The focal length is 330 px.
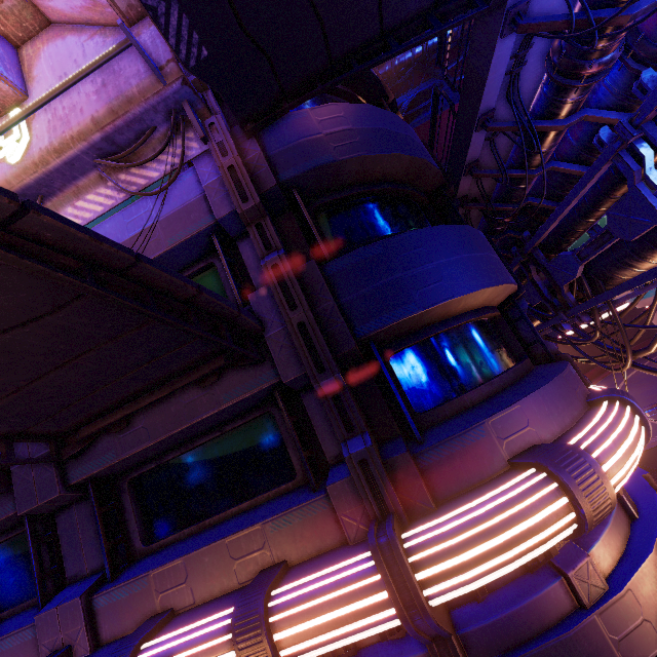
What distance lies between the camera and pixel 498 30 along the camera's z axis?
16.8 ft

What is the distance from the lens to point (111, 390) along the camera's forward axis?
4.72 m

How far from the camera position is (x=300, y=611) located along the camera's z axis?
352cm

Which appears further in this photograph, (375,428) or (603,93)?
(603,93)

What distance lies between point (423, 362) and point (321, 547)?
305 centimetres

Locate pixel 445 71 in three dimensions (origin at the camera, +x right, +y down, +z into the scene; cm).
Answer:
(262, -577, 738)

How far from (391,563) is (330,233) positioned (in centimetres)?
505

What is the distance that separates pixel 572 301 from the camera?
8.91 metres

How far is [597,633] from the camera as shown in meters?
3.73

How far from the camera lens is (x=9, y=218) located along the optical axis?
193 cm

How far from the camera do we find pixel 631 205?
586cm

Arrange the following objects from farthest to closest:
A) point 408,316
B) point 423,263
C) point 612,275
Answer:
point 612,275, point 423,263, point 408,316

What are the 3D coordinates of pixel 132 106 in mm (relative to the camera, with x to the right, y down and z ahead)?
(-3163, -3594, 5312)

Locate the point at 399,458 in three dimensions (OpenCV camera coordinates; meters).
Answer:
(0.91, 1.66, 4.21)

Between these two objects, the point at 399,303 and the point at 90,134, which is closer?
the point at 399,303

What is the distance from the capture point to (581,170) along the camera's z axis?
25.0 ft

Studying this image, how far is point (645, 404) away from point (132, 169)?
149 feet

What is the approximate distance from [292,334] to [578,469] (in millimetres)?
3749

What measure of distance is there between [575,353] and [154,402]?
6731 cm

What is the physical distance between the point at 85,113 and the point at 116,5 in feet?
5.65

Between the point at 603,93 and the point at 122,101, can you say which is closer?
the point at 122,101

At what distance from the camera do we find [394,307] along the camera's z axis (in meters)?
4.83

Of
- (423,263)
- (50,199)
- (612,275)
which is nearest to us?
(423,263)
